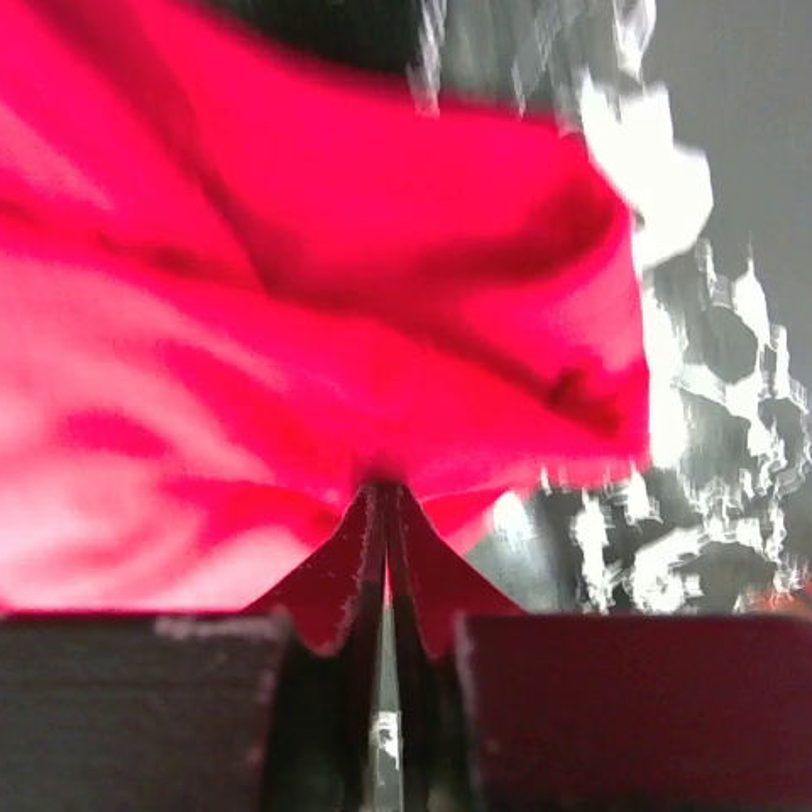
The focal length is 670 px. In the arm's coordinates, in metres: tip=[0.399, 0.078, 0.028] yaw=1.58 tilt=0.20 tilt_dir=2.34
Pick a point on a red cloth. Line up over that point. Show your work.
Red cloth: at (180, 286)
Going straight down, the gripper lands at: (379, 471)
Error right in the picture ≈ -0.033 m
Error up in the picture ≈ 0.056 m
Picture right, in the arm's axes = (cos(yaw), sin(yaw)) = (cos(1.58), sin(1.58)) = (-0.009, 1.000)
Picture up, in the arm's axes = (-sin(yaw), cos(yaw)) = (-1.000, -0.009)
Move = error right * picture right + error up * picture up = -0.033 * (-0.009, 1.000) + 0.056 * (-1.000, -0.009) = (-0.056, -0.034) m
Target = tip + move = (0.399, 0.078) + (-0.056, -0.034) = (0.343, 0.044) m
Distance to move = sqrt((-0.056)^2 + (-0.034)^2) = 0.066 m
Already lined up (within 0.02 m)? 0.066 >= 0.02, so no
